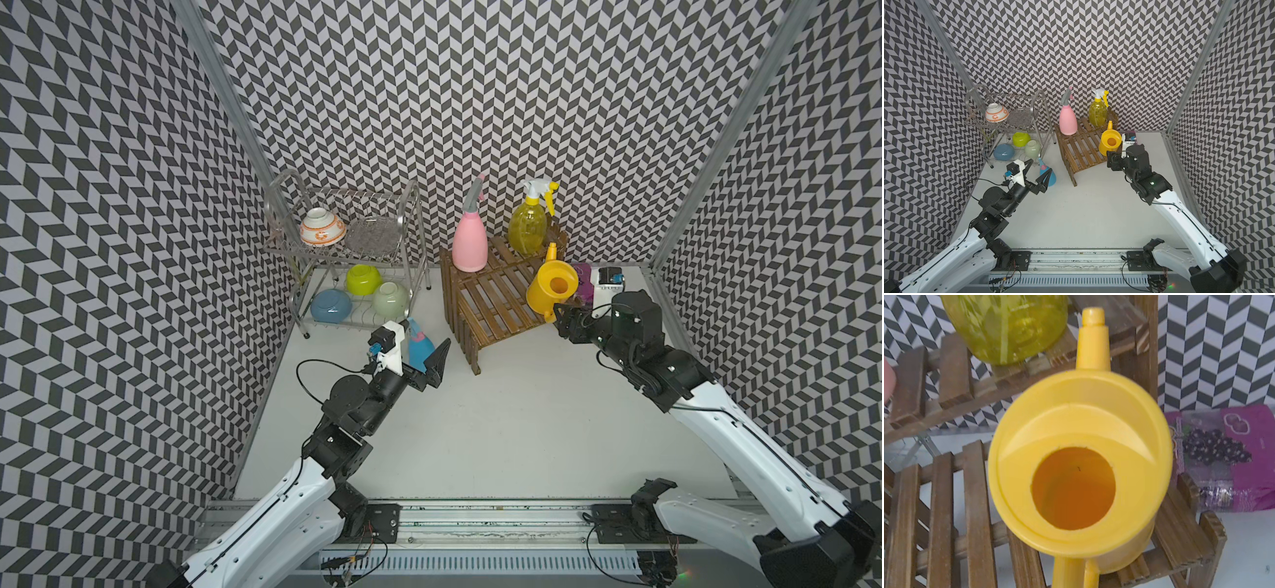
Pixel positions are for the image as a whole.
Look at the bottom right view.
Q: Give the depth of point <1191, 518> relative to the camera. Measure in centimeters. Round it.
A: Point <1191, 518> sits about 27 cm away.
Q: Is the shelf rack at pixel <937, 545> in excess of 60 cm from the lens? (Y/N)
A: N
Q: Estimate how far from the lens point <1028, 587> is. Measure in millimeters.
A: The depth is 242 mm.
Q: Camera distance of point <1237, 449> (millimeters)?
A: Looks like 438 mm.
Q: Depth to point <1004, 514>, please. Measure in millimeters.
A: The depth is 146 mm.
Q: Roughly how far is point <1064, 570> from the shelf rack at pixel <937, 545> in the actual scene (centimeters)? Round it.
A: Close to 19 cm.
